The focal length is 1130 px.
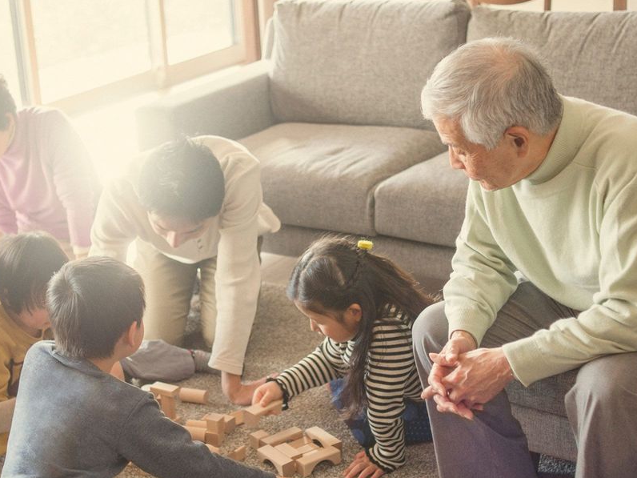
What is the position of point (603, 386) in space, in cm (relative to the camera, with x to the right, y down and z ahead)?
(48, 25, 193)

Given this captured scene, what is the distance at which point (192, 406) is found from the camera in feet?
9.21

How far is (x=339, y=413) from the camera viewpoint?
2.71 metres

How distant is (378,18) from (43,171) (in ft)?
4.06

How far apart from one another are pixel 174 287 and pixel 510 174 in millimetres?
1313

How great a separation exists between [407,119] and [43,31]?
2.71m

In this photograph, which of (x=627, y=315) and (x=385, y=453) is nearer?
(x=627, y=315)

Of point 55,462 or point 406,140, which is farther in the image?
point 406,140

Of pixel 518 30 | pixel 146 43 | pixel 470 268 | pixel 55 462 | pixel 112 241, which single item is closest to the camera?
pixel 55 462

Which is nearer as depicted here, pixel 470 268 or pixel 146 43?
pixel 470 268

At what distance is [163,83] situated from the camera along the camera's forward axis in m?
6.45

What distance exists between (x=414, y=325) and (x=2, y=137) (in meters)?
1.35

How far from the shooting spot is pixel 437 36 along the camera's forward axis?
3.62m

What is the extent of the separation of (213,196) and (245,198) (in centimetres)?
25

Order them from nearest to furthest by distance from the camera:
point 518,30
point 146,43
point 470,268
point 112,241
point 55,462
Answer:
point 55,462, point 470,268, point 112,241, point 518,30, point 146,43

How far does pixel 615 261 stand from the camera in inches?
77.8

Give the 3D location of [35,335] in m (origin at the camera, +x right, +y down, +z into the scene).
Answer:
(-0.63, 0.21, 2.50)

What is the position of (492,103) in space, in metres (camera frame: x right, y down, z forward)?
(0.30, -0.23, 1.95)

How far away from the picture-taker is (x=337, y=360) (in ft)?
8.55

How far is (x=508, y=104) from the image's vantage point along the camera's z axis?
77.0 inches

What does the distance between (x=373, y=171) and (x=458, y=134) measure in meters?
1.39

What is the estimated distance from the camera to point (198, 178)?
8.24 ft

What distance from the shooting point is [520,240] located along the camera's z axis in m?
2.22
